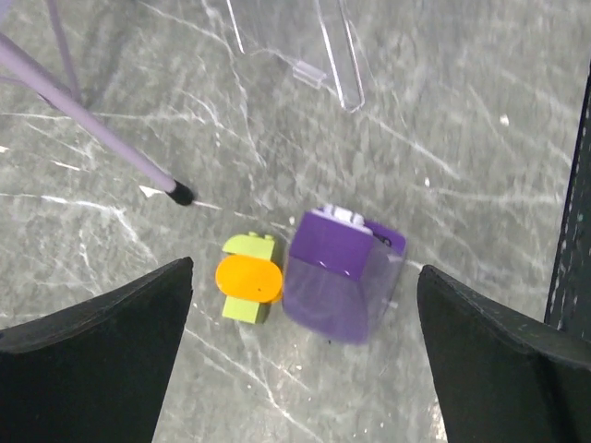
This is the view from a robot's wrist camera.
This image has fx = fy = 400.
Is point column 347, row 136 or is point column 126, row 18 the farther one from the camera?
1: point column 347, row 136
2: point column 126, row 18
2
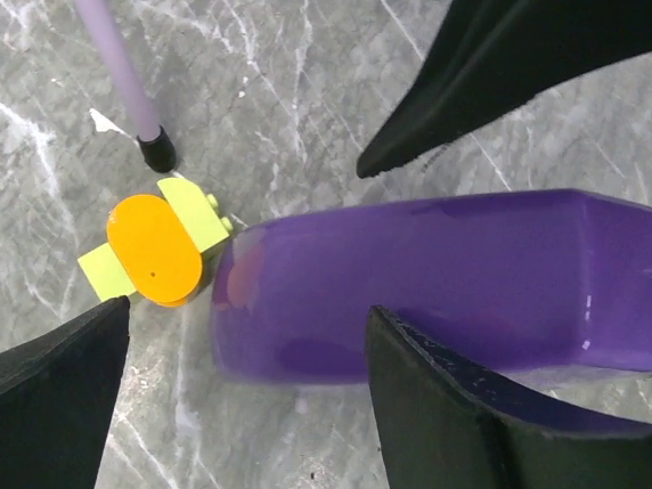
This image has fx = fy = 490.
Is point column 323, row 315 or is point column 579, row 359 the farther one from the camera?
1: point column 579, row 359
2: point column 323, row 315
2
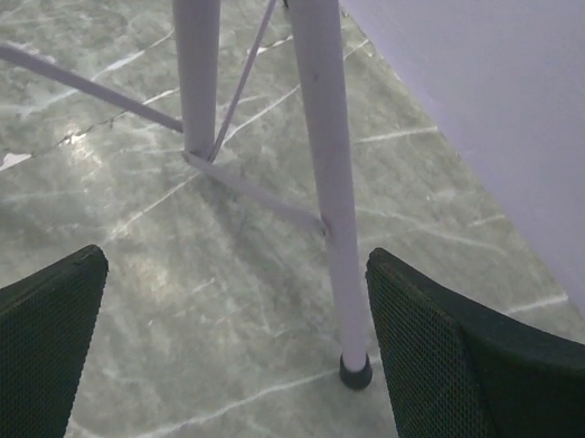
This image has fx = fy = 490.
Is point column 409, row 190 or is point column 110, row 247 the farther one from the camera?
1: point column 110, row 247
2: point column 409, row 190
2
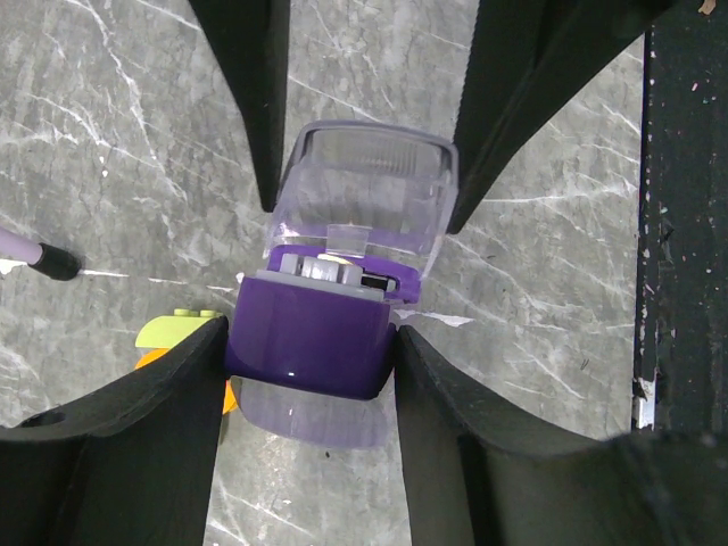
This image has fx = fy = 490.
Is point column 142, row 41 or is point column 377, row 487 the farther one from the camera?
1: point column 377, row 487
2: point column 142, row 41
2
